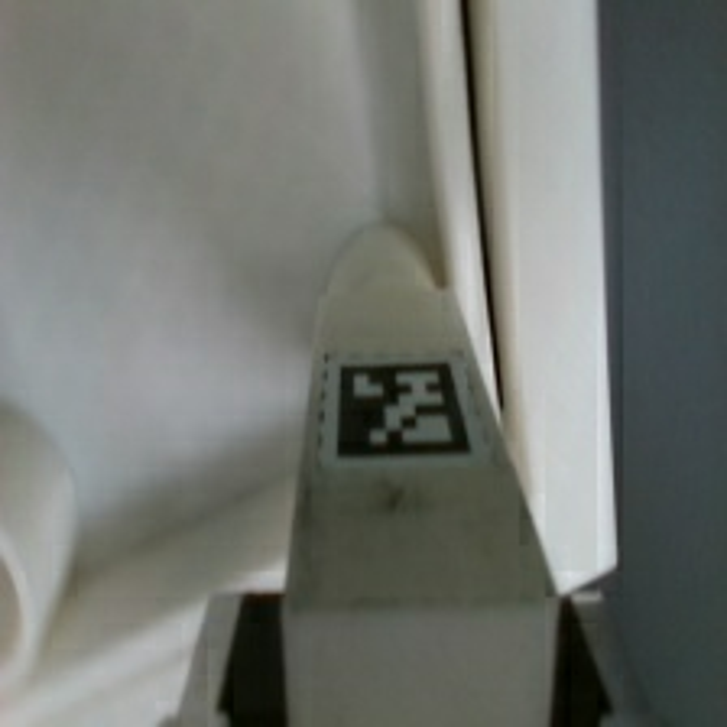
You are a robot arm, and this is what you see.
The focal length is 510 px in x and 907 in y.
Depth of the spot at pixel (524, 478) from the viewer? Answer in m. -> 0.127m.
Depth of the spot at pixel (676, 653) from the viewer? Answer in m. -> 0.178m.
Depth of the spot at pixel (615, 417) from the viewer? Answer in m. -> 0.157m.
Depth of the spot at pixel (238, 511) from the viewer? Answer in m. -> 0.155m.
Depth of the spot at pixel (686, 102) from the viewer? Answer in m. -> 0.137m.
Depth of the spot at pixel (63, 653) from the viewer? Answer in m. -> 0.144m.
